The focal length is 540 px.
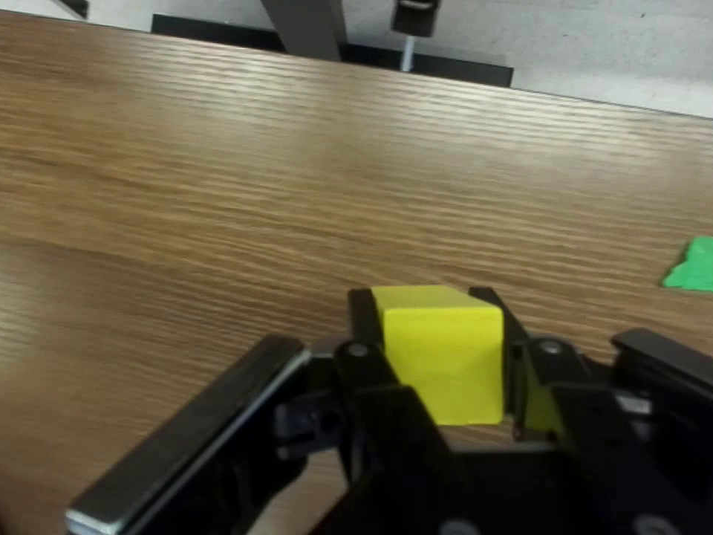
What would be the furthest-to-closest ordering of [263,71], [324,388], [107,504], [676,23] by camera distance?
[676,23]
[263,71]
[324,388]
[107,504]

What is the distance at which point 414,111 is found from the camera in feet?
0.827

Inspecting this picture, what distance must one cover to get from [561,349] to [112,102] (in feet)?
0.759

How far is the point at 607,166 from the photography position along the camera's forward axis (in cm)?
25.1

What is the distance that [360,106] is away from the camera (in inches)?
9.97

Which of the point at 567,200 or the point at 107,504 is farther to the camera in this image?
the point at 567,200

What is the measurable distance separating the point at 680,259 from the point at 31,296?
12.36 inches

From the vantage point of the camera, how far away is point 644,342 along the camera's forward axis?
128 millimetres

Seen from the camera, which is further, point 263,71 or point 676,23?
point 676,23

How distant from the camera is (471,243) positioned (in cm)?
25.9

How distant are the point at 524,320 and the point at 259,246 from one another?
13.2 centimetres

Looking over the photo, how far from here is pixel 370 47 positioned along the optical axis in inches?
36.74

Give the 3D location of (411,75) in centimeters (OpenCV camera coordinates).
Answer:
(2.5, -8.7, 24.9)

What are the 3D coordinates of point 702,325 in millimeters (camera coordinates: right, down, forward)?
(159, 27, 259)

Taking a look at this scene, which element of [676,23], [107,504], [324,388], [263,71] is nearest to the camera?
[107,504]

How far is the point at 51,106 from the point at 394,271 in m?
0.184

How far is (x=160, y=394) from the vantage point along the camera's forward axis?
275 mm

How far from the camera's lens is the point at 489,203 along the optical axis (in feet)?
0.839

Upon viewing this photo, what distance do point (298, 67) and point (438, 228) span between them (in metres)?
0.100

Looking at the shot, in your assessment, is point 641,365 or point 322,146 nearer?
point 641,365

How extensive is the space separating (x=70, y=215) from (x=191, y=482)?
0.223 m

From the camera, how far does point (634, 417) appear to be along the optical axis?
10.8 cm

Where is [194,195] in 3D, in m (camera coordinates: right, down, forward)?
(-0.078, -0.035, 0.261)
